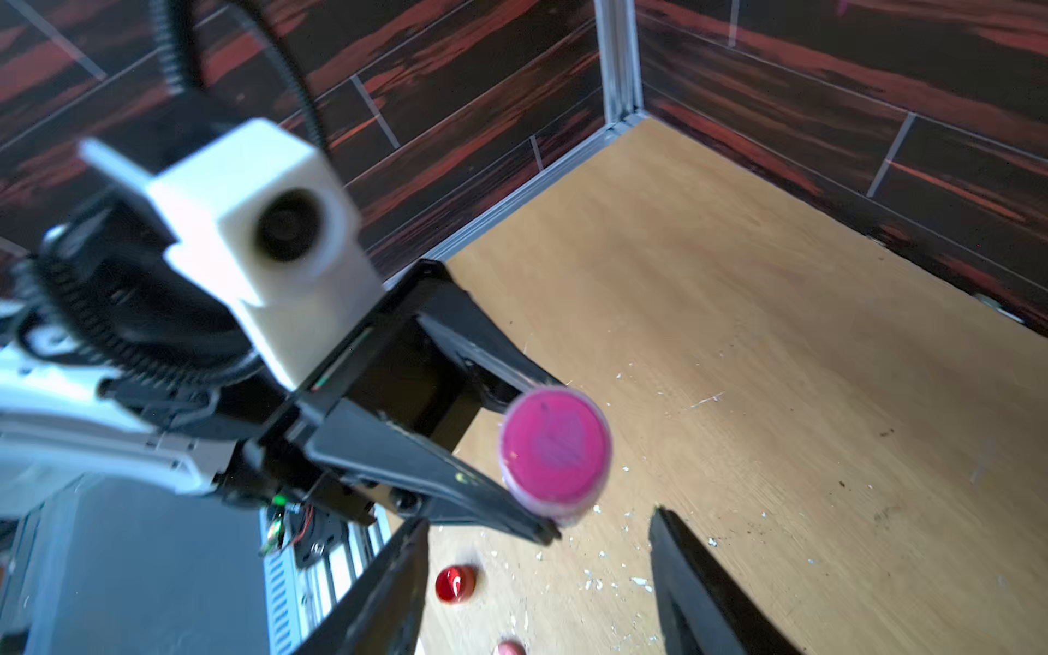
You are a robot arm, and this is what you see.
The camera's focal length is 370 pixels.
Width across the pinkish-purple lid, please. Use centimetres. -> Approximately 3cm
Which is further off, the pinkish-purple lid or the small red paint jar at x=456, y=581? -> The small red paint jar
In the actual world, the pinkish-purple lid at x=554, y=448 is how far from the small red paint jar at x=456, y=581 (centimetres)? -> Approximately 39cm
